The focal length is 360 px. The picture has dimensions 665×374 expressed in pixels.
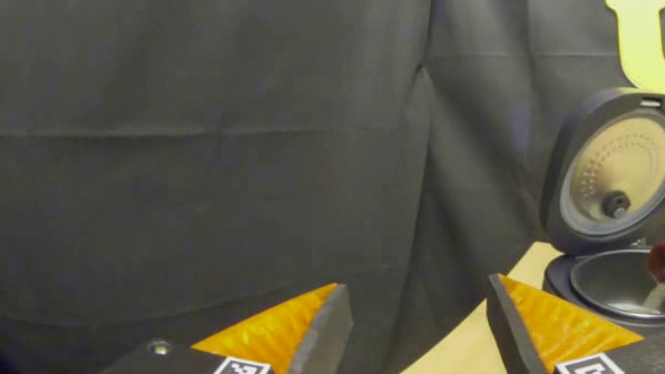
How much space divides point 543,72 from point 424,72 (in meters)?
0.354

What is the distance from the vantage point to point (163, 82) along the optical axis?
1.784ft

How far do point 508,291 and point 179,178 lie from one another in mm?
583

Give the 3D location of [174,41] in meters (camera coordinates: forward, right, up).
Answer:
(0.533, -0.292, 0.261)

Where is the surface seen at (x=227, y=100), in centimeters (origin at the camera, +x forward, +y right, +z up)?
(62.8, -20.0, 17.0)

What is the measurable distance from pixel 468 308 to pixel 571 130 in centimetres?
100.2

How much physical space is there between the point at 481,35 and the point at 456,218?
0.638 metres

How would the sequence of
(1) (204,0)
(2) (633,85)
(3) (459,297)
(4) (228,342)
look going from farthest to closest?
1. (3) (459,297)
2. (2) (633,85)
3. (1) (204,0)
4. (4) (228,342)

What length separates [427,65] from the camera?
989 millimetres

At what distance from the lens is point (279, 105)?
27.49 inches

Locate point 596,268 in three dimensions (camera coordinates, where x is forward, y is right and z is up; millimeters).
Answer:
(401, 360, -161)

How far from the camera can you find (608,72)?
64.7cm

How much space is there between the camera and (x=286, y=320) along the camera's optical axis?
13.7cm

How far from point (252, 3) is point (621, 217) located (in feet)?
2.597

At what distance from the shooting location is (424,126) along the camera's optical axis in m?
0.989

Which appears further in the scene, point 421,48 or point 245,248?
point 421,48

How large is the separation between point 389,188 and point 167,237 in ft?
1.874

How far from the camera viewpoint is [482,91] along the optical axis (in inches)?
35.00

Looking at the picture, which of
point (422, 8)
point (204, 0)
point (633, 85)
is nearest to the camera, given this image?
point (204, 0)

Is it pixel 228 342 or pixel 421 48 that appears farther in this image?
pixel 421 48

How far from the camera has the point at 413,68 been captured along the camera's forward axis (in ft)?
3.038

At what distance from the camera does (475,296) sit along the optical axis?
1130mm

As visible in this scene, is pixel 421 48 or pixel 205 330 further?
pixel 421 48
